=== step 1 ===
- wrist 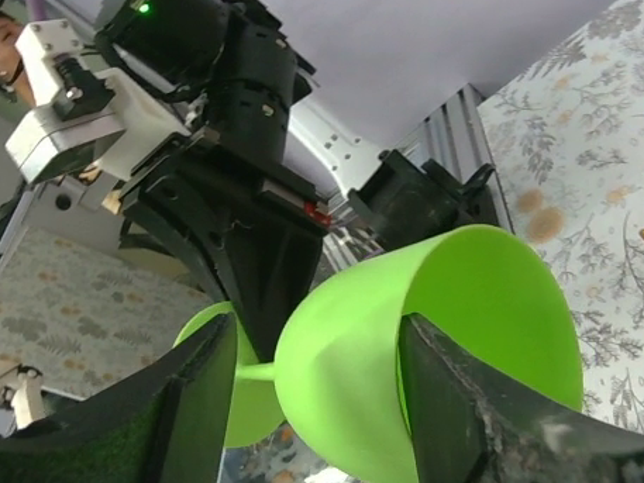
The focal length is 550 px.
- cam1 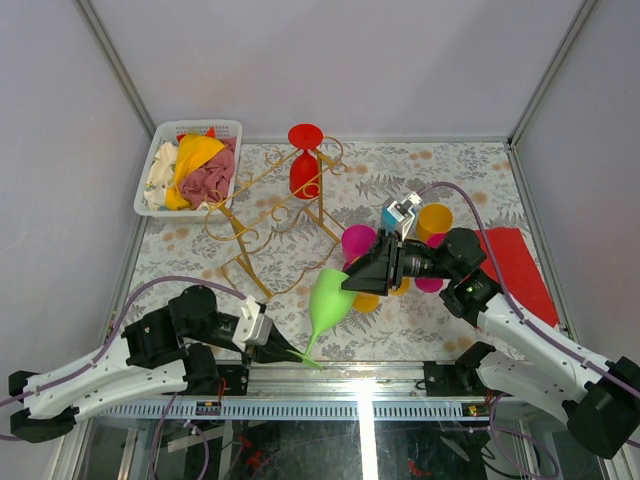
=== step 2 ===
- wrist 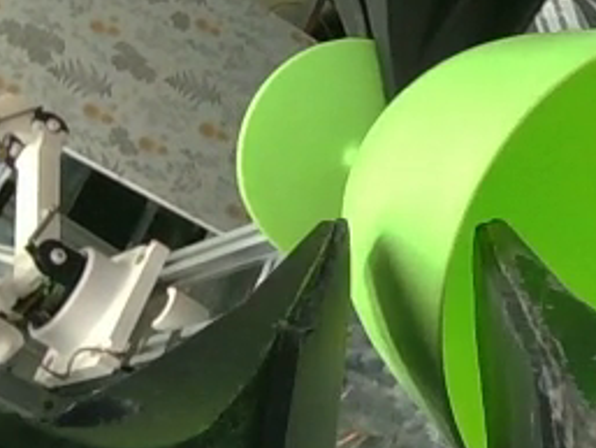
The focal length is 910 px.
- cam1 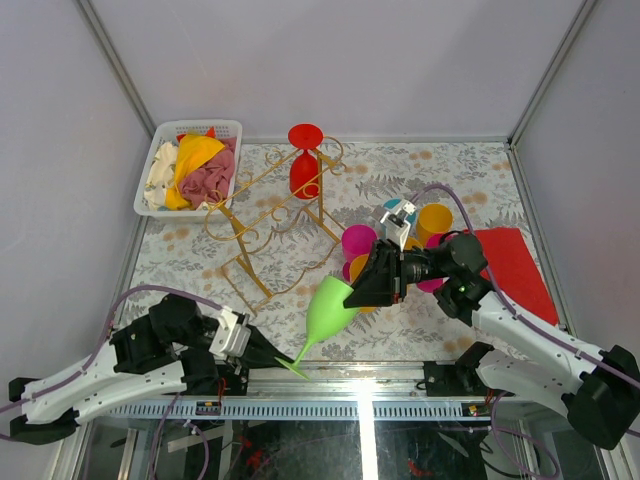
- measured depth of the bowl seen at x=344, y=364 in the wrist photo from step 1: 15.3 cm
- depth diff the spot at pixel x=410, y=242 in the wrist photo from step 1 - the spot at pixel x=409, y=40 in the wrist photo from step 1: -24.6 cm
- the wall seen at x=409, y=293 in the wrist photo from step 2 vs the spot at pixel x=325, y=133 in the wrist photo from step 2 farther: the spot at pixel x=325, y=133 in the wrist photo from step 2
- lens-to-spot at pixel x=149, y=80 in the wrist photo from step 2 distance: 236.0 cm
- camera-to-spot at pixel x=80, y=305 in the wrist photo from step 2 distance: 99.5 cm
